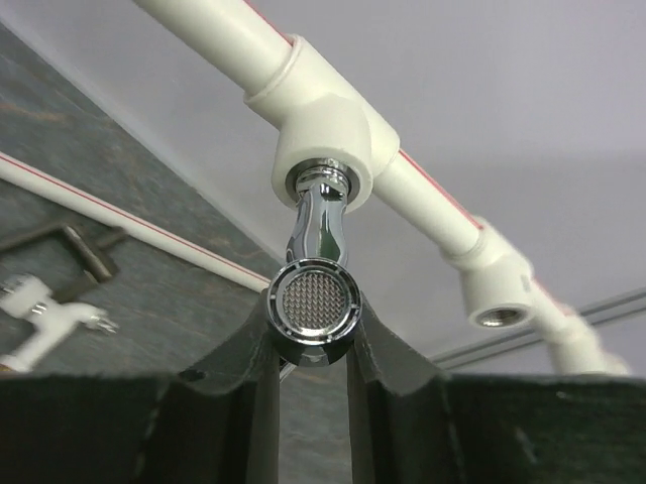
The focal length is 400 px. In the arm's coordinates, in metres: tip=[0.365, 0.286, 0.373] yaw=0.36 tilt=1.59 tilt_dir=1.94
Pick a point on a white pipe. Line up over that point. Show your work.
White pipe: at (18, 173)
Where the gripper would land: (35, 465)
Offset right in the picture ~ -0.136 m
Offset up in the picture ~ 0.254 m
Picture right, in the arm's axes = (cos(yaw), sin(yaw)) = (cos(0.36), sin(0.36)) = (0.936, 0.352)
Picture up, in the arm's axes = (-sin(yaw), cos(yaw)) = (-0.352, 0.936)
Move = offset right * picture right + offset up * picture up = -0.136 * (0.936, 0.352) + 0.254 * (-0.352, 0.936) = (-0.217, 0.190) m
Target = tip + move = (0.365, 0.286) + (-0.217, 0.190) = (0.148, 0.476) m
Distance to move = sqrt((-0.217)**2 + 0.190**2) = 0.288 m
Lined up before the move (within 0.02 m)? 0.288 >= 0.02, so no
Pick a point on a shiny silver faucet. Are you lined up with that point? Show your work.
Shiny silver faucet: at (321, 187)
Where the gripper would land: (35, 465)
Offset right in the picture ~ -0.023 m (measured in the arm's xy plane; from this camera angle, the point appears right of the landing spot)
Offset up in the picture ~ 0.022 m
Picture right, in the arm's axes = (cos(yaw), sin(yaw)) = (cos(0.36), sin(0.36)) = (0.936, 0.352)
Picture up, in the arm's axes = (-sin(yaw), cos(yaw)) = (-0.352, 0.936)
Move = offset right * picture right + offset up * picture up = -0.023 * (0.936, 0.352) + 0.022 * (-0.352, 0.936) = (-0.029, 0.012) m
Target = tip + move = (0.365, 0.286) + (-0.029, 0.012) = (0.336, 0.298) m
Distance to move = sqrt((-0.029)**2 + 0.012**2) = 0.031 m
Lined up (within 0.02 m)? 0.031 >= 0.02, so no
